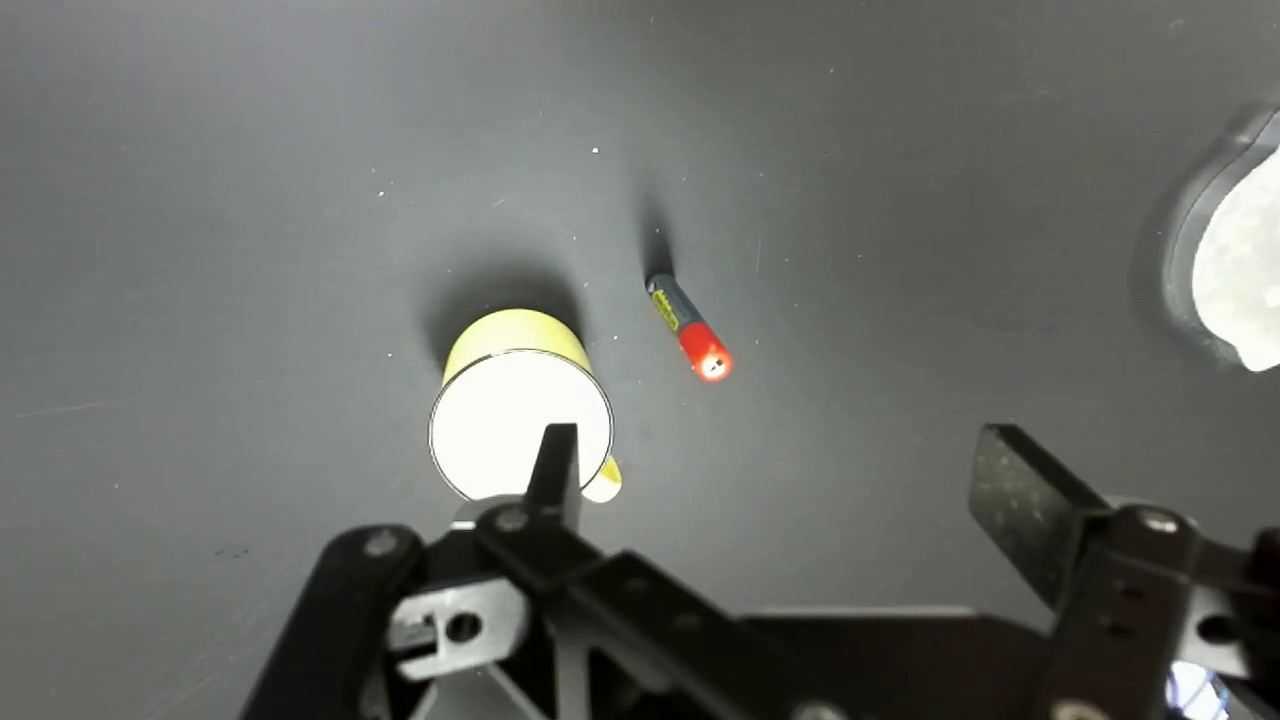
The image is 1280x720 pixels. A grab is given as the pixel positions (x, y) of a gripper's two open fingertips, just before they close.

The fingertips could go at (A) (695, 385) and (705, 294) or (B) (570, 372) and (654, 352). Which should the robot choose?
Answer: A

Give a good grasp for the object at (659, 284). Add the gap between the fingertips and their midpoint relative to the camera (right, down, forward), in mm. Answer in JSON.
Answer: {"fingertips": [[665, 361], [728, 316]], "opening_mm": 39, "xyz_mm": [26, -12, 366]}

